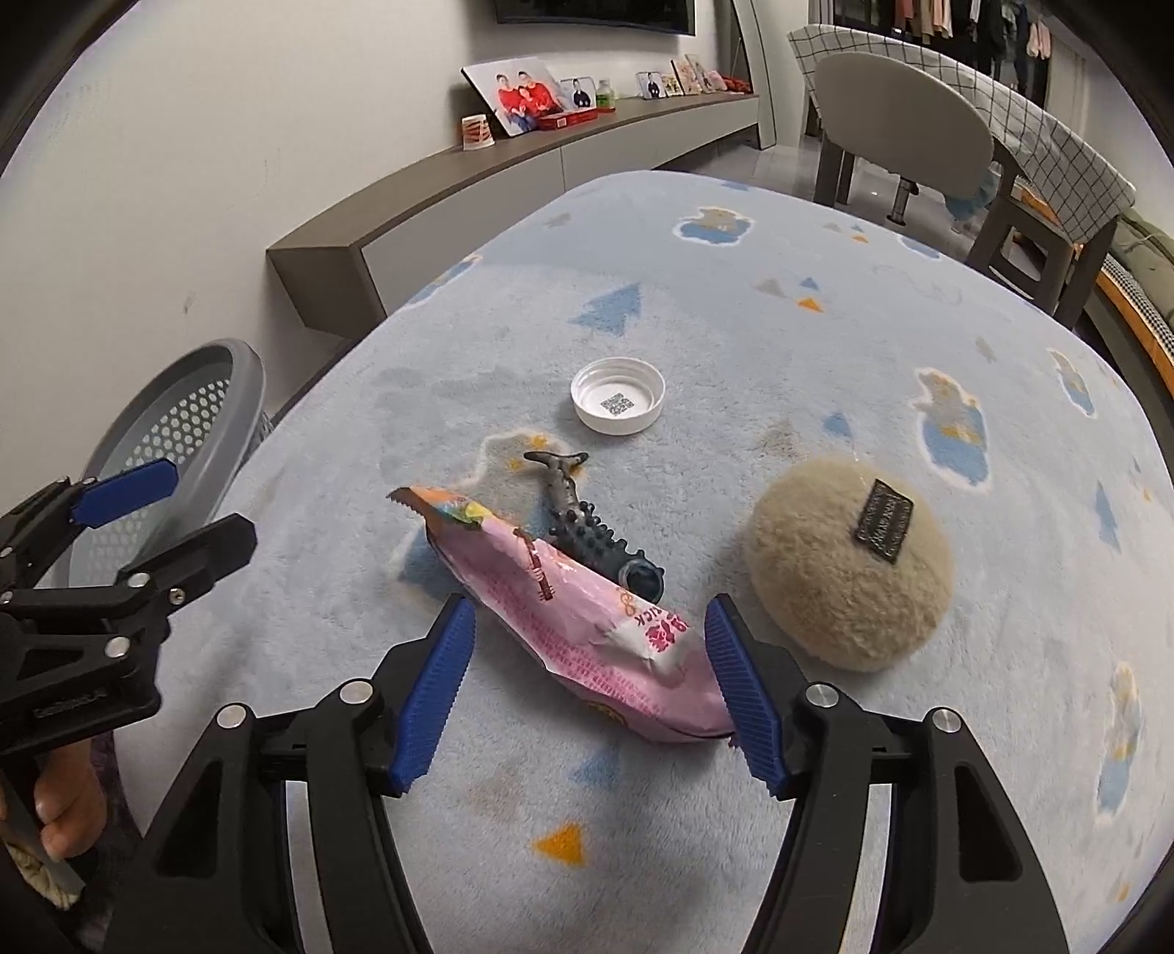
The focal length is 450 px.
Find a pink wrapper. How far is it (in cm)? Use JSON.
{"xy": [580, 624], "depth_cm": 12.1}
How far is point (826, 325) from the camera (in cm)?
22.5
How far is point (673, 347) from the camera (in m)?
0.217
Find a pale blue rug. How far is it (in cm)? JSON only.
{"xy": [691, 844], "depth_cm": 10.3}
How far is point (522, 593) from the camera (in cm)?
12.5
